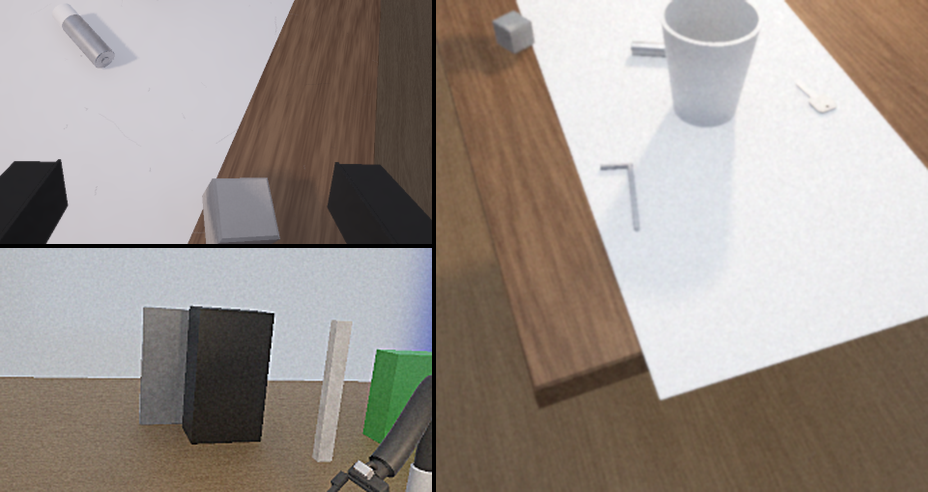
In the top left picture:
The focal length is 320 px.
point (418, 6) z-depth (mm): 1559
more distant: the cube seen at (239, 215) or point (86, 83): point (86, 83)
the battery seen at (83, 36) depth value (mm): 190
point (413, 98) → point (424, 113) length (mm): 63
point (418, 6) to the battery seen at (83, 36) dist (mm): 1814
